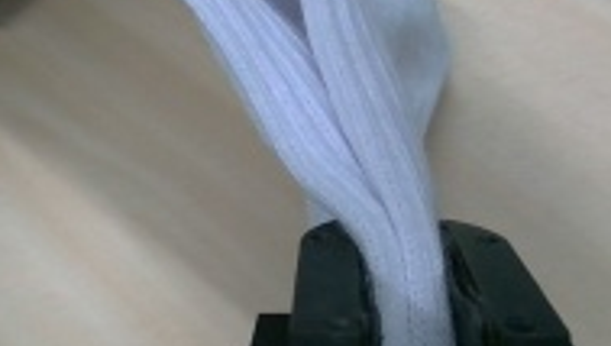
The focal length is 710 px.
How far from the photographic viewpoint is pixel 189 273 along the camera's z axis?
0.645 feet

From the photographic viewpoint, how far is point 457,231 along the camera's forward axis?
107mm

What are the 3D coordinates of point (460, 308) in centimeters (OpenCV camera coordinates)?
(2.0, 1.7, 8.8)

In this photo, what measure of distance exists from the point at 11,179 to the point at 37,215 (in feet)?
0.047

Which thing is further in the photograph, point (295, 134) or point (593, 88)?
point (593, 88)

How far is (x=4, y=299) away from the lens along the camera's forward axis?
0.205 metres

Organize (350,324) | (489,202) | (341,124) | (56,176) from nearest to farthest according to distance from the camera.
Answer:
(350,324)
(341,124)
(489,202)
(56,176)

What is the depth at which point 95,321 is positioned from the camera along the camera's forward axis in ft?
0.649

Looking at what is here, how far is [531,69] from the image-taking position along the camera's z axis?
193 mm

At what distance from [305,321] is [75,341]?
140mm

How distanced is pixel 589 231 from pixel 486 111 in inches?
1.67

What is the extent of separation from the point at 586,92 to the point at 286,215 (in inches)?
3.47

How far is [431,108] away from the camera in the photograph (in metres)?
0.190

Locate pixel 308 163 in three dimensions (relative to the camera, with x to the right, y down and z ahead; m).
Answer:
(0.001, -0.001, 0.107)

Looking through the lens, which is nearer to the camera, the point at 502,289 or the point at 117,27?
the point at 502,289

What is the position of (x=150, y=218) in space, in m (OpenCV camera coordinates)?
(-0.044, 0.013, 0.203)

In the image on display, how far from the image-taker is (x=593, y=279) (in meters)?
0.176

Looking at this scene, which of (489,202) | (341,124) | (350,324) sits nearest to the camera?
(350,324)

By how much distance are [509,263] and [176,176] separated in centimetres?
13.1

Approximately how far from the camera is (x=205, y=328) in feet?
0.629

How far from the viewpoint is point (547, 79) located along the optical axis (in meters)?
0.192

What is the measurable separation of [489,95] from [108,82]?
0.368 feet

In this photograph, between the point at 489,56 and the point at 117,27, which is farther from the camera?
the point at 117,27
